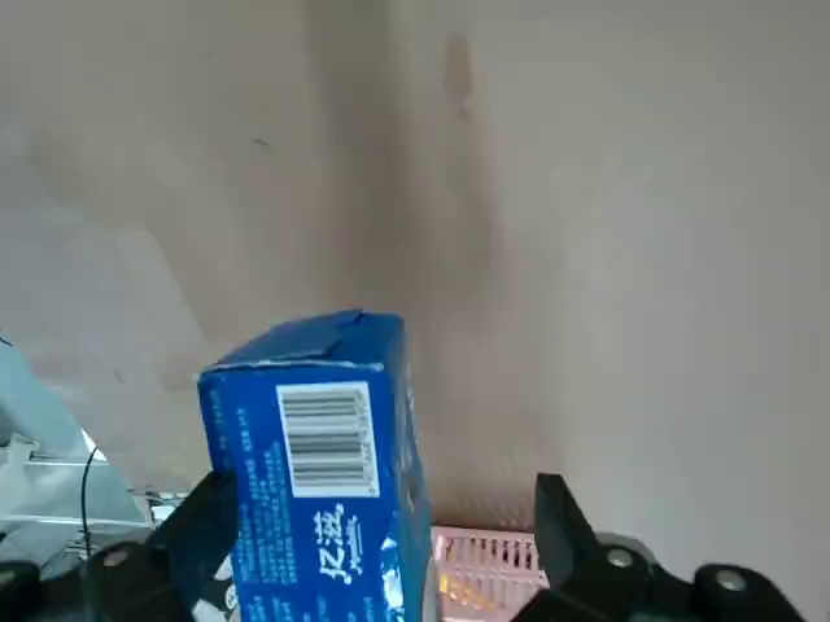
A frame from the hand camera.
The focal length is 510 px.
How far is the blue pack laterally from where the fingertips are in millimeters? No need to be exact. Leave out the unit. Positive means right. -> -22
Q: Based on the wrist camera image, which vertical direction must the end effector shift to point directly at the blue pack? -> up
